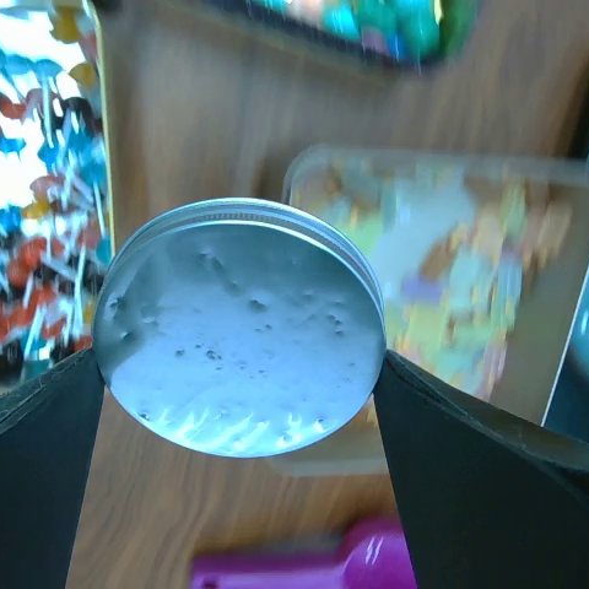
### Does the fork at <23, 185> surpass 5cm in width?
I can't answer that: there isn't a fork in the photo.

### will need to grip the round silver lid at <239, 325>, how wide is it
7.6cm

